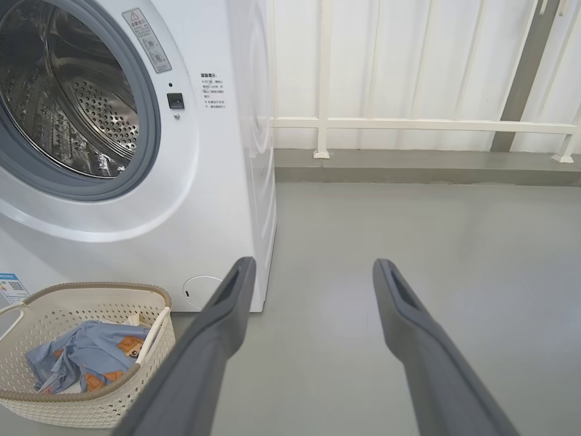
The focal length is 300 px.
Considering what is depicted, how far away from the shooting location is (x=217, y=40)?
37.5cm

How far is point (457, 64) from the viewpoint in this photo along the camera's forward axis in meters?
1.140

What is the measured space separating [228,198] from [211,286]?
20.7 cm

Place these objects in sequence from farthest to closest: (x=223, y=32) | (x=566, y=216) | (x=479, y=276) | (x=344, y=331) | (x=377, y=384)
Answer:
1. (x=566, y=216)
2. (x=479, y=276)
3. (x=344, y=331)
4. (x=377, y=384)
5. (x=223, y=32)

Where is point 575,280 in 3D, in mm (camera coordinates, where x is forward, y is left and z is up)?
(711, -728, -161)

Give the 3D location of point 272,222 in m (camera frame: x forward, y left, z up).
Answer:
(0.808, 0.049, -0.014)

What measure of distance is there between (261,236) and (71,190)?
34.3cm

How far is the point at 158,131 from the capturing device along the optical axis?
0.460 metres

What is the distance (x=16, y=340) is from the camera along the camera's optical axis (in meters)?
0.509

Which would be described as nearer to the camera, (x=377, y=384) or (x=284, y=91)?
(x=377, y=384)

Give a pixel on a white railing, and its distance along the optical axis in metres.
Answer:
(463, 125), 1.207 metres

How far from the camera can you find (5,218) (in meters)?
0.533

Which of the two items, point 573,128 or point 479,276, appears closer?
point 479,276

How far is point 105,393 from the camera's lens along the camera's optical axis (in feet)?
1.269

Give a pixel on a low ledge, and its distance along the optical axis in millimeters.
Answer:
(463, 172), 1217 millimeters

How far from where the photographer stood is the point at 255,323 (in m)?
0.642

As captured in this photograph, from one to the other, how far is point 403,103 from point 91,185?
116.4 centimetres

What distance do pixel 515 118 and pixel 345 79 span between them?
2.439 feet

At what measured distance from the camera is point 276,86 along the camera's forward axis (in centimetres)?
122.9
